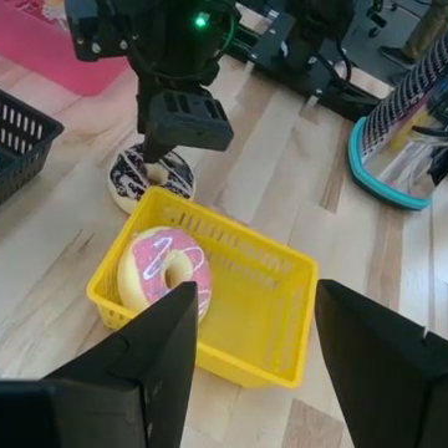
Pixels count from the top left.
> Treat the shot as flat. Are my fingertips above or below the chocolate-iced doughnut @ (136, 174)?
The fingertips appear below the chocolate-iced doughnut @ (136, 174) in the shot.
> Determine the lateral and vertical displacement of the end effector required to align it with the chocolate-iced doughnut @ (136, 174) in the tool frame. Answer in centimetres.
The gripper should go 9.2 centimetres left and 2.4 centimetres down.
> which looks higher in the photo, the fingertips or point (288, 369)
The fingertips are higher in the photo.
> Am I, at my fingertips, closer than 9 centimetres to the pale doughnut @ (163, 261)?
No.
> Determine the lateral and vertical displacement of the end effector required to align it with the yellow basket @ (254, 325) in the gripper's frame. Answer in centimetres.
To center the yellow basket @ (254, 325) on the tool axis, the gripper moves 1.4 centimetres right and 14.2 centimetres down.
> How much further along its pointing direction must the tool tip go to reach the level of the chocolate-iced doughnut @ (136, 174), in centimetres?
Around 26.4 centimetres forward.
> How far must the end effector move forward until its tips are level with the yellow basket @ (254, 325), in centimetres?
About 20.2 centimetres, forward only.
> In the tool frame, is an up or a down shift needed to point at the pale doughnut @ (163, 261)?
In the gripper's frame, the vertical direction toward the pale doughnut @ (163, 261) is down.
